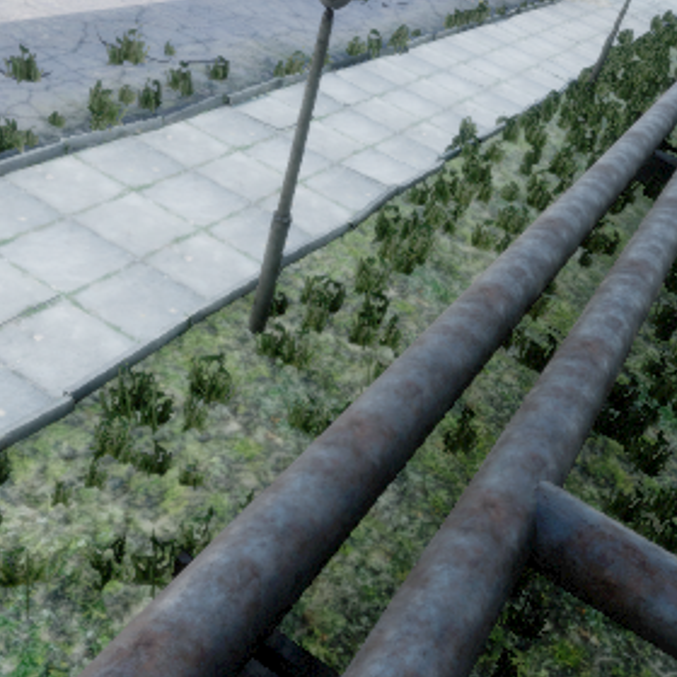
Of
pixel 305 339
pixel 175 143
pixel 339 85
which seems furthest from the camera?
pixel 339 85

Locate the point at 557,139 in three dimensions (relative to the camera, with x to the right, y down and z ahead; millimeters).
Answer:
(4205, -3789, 14521)

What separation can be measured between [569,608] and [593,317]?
8.73 feet

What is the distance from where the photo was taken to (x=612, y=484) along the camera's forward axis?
7270 mm

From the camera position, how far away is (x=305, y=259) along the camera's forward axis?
9038 millimetres

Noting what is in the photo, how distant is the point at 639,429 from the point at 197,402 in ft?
15.0

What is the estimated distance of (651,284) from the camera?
801cm

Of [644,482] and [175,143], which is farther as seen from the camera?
[175,143]

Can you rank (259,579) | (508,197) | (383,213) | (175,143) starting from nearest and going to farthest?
(259,579), (383,213), (175,143), (508,197)

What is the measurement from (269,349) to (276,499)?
3.01 m

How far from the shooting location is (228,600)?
13.0 ft

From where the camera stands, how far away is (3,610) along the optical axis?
5008 millimetres

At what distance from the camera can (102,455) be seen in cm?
611

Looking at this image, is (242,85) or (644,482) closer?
(644,482)

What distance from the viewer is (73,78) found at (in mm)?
11209

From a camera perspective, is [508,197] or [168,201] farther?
[508,197]

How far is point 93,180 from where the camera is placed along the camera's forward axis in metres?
9.24

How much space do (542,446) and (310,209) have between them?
17.9 feet

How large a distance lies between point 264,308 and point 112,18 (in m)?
8.33

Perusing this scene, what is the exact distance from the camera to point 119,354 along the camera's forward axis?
278 inches

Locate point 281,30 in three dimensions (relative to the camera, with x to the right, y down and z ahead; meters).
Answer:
(-1.05, -5.98, 15.23)

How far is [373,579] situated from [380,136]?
8.33 metres

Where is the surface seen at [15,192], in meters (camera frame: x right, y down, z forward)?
(-3.45, -1.57, 8.66)
